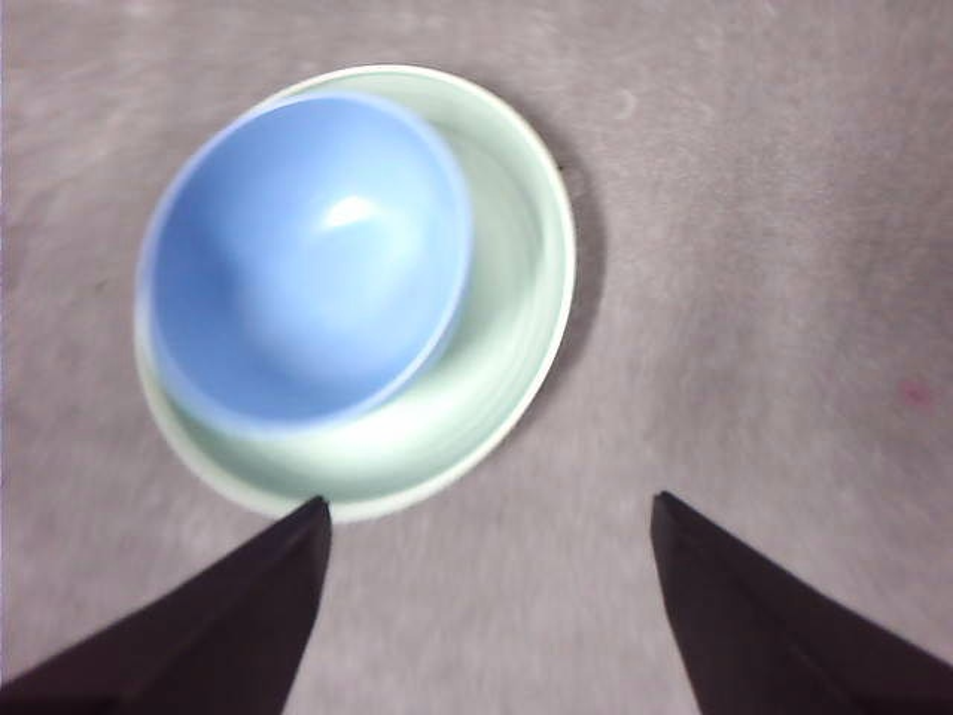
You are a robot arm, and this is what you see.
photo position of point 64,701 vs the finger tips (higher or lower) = lower
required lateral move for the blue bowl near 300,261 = left
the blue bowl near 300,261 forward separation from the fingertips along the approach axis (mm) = 216
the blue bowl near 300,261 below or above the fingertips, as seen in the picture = above
